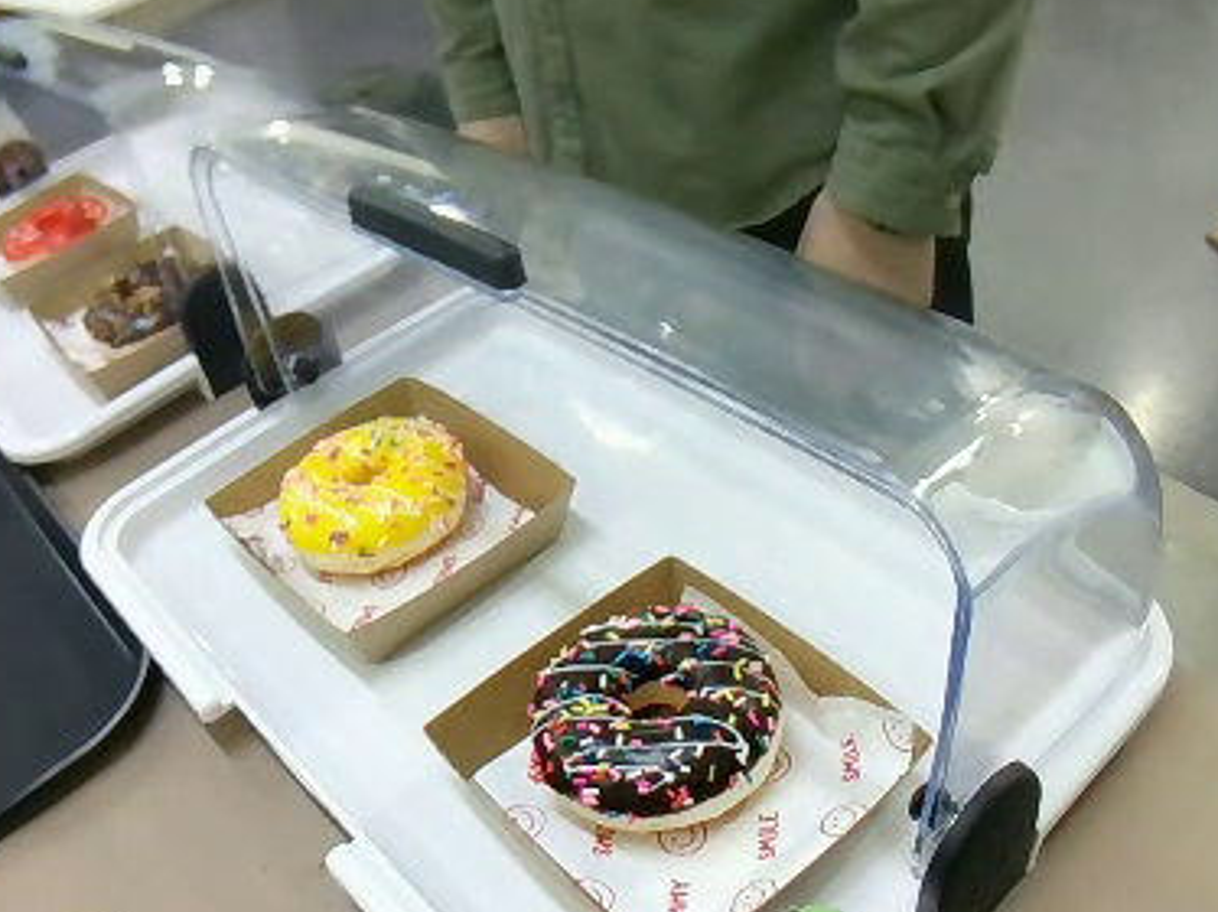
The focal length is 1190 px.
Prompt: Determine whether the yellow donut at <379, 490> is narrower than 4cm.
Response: no

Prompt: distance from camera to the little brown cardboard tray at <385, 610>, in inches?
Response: 19.1in.

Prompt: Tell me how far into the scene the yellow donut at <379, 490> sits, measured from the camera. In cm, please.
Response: The camera is 51.8cm from the yellow donut at <379, 490>.

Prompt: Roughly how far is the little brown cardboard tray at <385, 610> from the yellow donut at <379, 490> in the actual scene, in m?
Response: Just about 0.062m.

